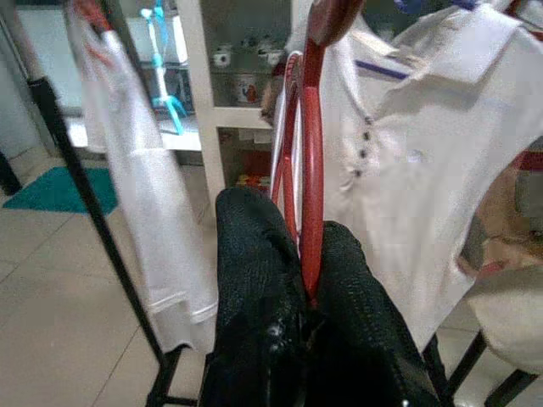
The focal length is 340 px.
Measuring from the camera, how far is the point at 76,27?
0.437 meters

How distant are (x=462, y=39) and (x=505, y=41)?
3.1 cm

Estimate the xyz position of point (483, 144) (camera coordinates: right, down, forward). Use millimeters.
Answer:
(193, -47, 311)

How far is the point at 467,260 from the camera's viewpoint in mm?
373

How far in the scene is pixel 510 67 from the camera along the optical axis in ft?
0.900

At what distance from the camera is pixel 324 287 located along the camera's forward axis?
0.064 m

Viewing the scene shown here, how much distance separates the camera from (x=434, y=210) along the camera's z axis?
14.92 inches

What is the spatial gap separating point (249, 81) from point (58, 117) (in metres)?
0.705

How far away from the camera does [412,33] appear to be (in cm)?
36.1

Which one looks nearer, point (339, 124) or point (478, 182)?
point (478, 182)

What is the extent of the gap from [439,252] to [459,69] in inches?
7.82

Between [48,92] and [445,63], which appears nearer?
[445,63]

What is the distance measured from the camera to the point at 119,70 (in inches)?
12.95

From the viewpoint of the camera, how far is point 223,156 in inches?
45.93

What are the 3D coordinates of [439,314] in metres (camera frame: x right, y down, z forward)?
(0.217, 0.152, 0.437)

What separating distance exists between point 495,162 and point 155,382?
852mm

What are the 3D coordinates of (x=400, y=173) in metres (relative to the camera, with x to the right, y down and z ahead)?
(0.154, -0.027, 0.404)

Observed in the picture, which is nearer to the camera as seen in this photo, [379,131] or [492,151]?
[492,151]

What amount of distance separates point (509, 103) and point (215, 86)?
887 mm

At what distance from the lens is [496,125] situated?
295 millimetres

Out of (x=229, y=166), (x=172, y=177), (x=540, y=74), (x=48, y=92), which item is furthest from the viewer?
(x=229, y=166)

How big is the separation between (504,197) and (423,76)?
5.44 inches

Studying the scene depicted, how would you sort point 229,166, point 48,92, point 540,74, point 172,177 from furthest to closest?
point 229,166
point 48,92
point 172,177
point 540,74
